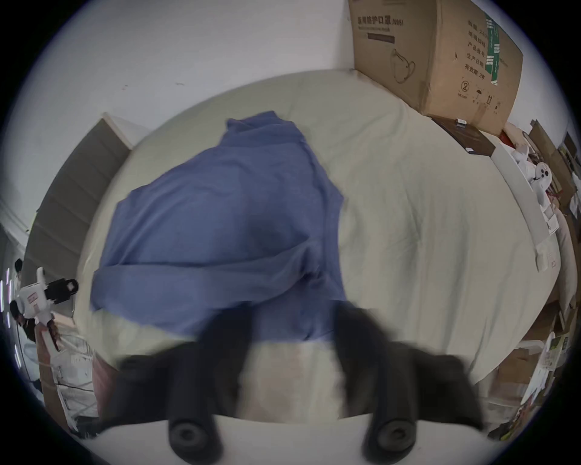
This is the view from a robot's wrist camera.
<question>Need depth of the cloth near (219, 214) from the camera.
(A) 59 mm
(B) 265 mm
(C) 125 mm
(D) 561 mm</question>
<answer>B</answer>
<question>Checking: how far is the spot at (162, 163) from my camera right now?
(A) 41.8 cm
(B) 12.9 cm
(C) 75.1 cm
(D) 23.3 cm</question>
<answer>A</answer>
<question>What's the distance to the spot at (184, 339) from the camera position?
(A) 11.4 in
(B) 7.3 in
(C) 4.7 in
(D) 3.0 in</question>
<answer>B</answer>
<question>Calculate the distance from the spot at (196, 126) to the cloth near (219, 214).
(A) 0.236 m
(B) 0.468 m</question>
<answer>B</answer>
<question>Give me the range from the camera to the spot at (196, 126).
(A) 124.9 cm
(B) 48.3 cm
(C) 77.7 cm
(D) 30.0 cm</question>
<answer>B</answer>
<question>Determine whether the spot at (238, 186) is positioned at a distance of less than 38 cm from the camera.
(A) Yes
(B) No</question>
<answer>A</answer>
